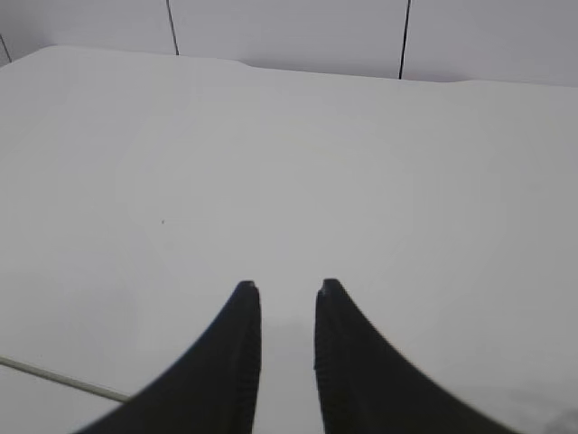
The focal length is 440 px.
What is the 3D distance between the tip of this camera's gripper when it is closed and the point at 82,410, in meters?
0.232

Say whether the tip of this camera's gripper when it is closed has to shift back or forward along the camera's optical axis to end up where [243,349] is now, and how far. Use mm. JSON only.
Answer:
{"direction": "back", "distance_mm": 37}

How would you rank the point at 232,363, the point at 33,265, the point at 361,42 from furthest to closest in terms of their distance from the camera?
the point at 361,42 → the point at 33,265 → the point at 232,363

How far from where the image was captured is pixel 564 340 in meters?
0.306

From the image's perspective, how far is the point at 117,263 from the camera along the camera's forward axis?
0.386 meters

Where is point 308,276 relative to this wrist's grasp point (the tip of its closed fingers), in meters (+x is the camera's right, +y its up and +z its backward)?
(0.015, -0.037, -0.243)

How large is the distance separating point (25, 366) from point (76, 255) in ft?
0.362

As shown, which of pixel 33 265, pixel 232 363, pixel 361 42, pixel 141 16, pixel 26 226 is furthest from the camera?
pixel 141 16

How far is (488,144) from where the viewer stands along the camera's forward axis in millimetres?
518

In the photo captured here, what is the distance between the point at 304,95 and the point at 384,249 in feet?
1.102

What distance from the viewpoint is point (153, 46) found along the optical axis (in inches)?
31.43

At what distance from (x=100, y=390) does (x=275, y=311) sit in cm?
12.7

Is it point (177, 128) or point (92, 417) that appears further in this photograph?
point (177, 128)

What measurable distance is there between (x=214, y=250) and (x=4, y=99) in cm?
51.4

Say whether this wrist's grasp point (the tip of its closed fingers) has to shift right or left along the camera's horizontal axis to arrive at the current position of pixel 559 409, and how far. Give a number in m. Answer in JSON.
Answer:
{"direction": "right", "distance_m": 0.162}

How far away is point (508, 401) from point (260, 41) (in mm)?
616

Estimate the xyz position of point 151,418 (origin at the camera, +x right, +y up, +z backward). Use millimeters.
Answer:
(-20, -31, -63)

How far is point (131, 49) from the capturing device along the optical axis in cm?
81.7

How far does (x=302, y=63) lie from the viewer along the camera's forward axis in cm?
72.4

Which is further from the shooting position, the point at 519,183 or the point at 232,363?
the point at 519,183

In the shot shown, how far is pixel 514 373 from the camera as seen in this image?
0.288m

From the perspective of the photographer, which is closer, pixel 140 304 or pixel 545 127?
pixel 140 304

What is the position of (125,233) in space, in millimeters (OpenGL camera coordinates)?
(-155, -32, -418)

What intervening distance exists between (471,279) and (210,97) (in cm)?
45.8

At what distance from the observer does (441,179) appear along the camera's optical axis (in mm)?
466

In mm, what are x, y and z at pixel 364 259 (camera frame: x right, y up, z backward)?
(62, -51, -376)

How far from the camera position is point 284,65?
0.735 metres
